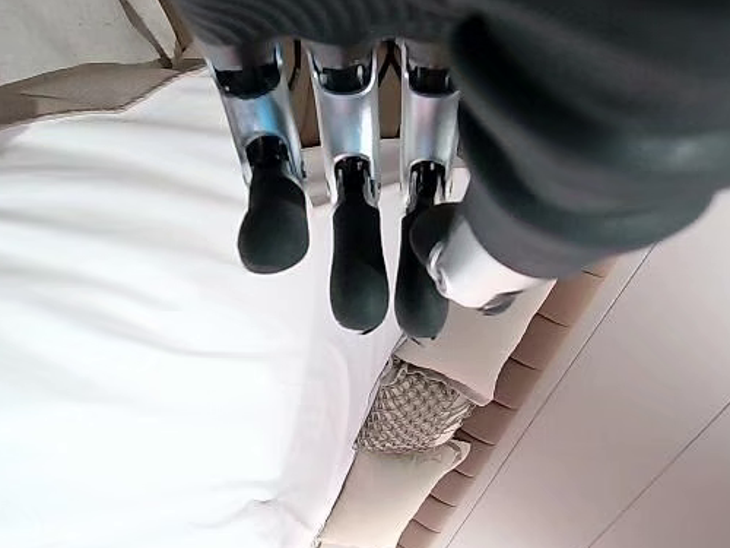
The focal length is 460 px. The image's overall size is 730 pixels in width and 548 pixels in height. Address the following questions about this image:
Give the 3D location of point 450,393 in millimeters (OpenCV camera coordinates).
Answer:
(234, 329, 1245)

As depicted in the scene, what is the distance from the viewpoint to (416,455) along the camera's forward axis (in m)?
1.295

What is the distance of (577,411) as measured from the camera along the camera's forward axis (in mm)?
1245

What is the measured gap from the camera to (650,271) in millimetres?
1150

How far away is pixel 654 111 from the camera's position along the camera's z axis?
0.065 m

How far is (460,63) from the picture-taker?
8.1 centimetres

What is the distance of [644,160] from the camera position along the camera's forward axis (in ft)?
0.230

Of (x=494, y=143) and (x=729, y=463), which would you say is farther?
(x=729, y=463)

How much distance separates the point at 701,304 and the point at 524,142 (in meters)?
1.334

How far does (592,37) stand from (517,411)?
1328mm

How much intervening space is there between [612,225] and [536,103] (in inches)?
1.48

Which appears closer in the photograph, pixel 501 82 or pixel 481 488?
pixel 501 82

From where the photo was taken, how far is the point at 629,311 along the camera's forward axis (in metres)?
1.172

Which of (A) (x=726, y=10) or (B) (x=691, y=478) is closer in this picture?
(A) (x=726, y=10)

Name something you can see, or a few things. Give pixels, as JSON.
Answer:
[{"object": "headboard", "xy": [543, 345]}]

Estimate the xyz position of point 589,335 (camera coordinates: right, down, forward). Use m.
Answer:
(0.582, 0.161, 1.196)

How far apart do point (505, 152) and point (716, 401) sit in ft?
4.723

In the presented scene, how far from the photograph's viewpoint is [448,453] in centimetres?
129.8
